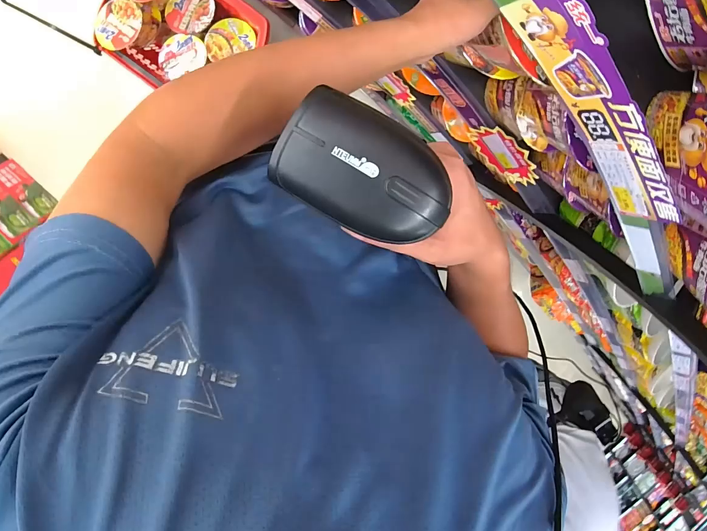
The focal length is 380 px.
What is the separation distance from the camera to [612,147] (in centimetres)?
25.8

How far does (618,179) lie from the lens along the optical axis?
28.6 centimetres

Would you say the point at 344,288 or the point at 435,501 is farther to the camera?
the point at 344,288

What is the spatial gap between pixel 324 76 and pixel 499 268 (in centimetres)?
20.5

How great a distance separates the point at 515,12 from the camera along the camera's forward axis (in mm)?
209

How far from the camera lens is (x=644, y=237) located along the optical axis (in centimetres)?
32.3

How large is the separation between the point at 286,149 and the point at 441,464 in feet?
0.631

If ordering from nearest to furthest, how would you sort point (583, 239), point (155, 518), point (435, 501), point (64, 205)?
point (155, 518) → point (435, 501) → point (64, 205) → point (583, 239)

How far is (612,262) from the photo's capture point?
49.0cm

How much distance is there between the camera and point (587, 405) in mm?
706

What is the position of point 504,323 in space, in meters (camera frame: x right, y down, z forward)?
(0.152, 0.060, 0.353)

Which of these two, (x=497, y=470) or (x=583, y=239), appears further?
(x=583, y=239)

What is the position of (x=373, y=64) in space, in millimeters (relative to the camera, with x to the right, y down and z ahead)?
(18, -154, 261)

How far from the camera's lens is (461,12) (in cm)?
25.3

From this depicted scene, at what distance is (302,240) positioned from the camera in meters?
0.279

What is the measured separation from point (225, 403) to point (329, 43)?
0.812 ft

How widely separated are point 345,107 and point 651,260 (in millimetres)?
402

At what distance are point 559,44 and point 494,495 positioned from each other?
30.4 cm

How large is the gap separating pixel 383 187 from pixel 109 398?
168mm

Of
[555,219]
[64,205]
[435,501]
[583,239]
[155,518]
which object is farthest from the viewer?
[555,219]

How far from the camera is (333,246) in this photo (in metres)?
0.288

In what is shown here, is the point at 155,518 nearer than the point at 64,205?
Yes

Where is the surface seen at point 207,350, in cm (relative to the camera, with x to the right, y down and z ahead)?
(-6.6, 4.0, 16.1)
